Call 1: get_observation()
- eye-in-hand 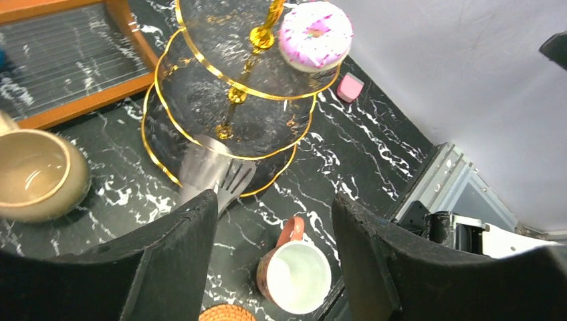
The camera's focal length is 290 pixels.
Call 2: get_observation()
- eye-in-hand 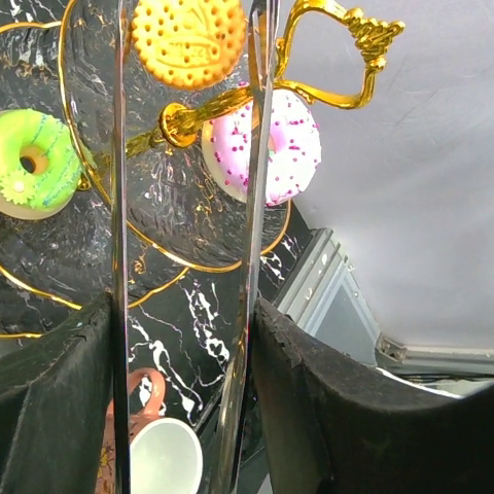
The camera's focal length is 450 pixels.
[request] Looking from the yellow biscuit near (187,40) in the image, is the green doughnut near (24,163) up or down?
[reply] down
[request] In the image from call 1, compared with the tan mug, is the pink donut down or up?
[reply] up
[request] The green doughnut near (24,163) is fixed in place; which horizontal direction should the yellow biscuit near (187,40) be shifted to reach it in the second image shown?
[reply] left
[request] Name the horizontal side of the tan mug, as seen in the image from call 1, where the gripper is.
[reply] right
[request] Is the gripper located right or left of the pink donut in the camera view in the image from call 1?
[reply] left
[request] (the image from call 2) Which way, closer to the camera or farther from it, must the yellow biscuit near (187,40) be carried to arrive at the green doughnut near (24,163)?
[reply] farther
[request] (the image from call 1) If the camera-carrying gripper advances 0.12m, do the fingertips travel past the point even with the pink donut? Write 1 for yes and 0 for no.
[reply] 0
